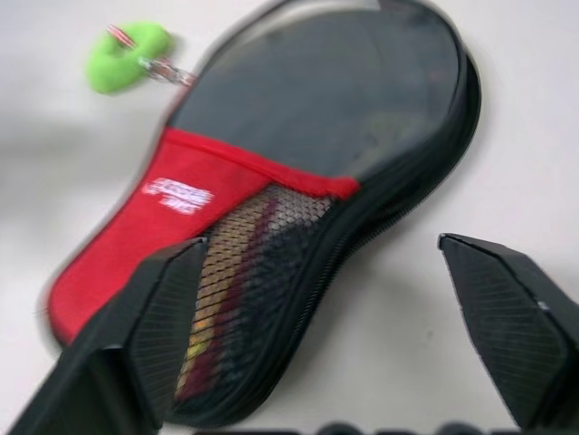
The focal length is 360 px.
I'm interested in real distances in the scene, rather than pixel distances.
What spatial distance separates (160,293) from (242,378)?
0.071 metres

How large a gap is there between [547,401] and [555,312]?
1.6 cm

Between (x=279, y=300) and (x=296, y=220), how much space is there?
35mm

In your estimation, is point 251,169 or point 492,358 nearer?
point 492,358

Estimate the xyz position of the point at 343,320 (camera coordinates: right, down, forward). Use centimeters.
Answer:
(2.4, 4.3, 14.9)

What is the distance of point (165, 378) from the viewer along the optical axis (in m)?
0.072

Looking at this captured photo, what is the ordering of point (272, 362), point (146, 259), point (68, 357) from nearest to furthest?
point (68, 357)
point (146, 259)
point (272, 362)

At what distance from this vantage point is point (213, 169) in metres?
0.178

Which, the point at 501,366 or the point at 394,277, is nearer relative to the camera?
the point at 501,366

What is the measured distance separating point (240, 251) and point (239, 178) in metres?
0.038

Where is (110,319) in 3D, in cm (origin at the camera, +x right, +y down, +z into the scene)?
(-3.1, 1.8, 6.3)

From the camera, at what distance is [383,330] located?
143 mm

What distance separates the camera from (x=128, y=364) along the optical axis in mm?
61

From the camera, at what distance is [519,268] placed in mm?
75

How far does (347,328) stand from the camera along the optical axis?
14.7 centimetres

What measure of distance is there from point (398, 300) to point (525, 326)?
80 millimetres

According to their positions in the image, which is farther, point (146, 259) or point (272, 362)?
point (272, 362)

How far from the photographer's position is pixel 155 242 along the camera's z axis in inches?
6.56

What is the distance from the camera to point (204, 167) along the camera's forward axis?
0.590ft

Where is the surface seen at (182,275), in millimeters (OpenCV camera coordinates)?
(-24, 14, 84)

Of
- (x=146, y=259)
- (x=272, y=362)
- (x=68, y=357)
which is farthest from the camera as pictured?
(x=272, y=362)

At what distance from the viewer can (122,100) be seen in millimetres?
267

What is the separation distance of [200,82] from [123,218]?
0.356ft
